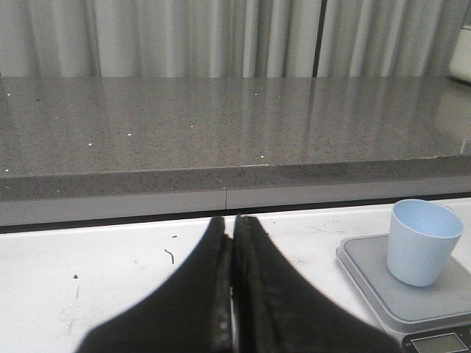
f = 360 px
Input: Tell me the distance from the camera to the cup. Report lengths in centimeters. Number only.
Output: 40.7
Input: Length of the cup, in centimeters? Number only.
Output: 10.1
